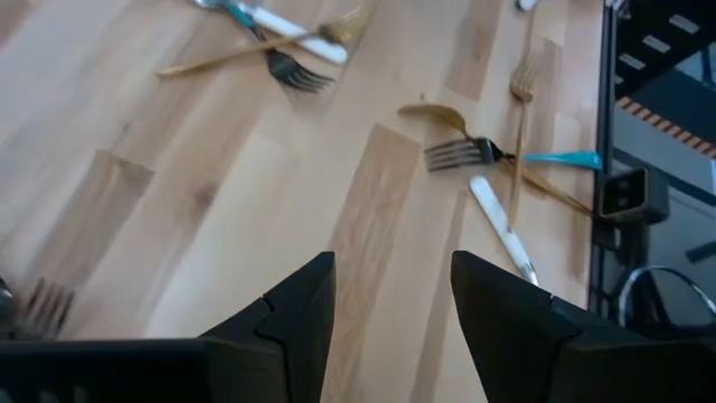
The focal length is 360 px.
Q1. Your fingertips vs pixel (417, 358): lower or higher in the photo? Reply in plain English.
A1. In the photo, the fingertips appear higher than pixel (417, 358).

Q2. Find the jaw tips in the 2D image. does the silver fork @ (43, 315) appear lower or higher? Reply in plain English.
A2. In the 2D image, the silver fork @ (43, 315) appears lower than the jaw tips.

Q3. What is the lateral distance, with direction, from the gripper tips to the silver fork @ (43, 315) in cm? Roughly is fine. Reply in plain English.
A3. Something like 20 cm to the left.

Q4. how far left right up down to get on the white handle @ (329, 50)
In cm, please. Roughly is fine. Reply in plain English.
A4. The move is 4 cm to the left and 7 cm up.

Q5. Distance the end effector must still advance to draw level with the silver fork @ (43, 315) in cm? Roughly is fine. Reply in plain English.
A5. 8 cm from the fingertips.

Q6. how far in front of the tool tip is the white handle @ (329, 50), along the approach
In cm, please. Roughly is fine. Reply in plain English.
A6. 25 cm along the approach axis.

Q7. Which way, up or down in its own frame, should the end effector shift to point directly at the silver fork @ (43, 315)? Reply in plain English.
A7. In the gripper's frame, pointing straight at the silver fork @ (43, 315) requires the gripper to move down.

